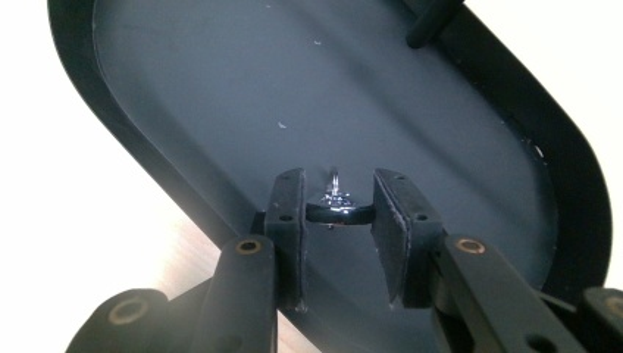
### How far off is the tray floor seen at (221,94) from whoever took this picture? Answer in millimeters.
171 millimeters

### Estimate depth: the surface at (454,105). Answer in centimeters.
17.5 centimeters

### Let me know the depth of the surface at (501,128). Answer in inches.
6.9 inches

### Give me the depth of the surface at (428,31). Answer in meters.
0.163 meters

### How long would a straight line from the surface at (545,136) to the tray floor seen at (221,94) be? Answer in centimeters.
17.2 centimeters

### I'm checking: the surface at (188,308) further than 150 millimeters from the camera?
No

